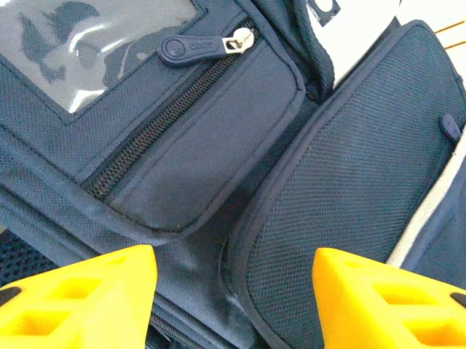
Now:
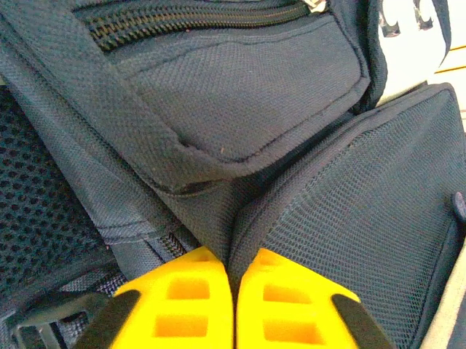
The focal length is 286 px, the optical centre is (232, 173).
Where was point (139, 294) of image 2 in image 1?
on the gripper
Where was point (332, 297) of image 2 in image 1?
on the gripper
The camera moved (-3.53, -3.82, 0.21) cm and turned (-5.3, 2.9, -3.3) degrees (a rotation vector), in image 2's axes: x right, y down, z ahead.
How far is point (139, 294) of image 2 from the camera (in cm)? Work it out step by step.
In image 1: it moves with the camera, so can't triangulate
Estimated depth: about 6.3 cm
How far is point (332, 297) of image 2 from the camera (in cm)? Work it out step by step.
In image 1: it moves with the camera, so can't triangulate
Estimated depth: about 6.2 cm
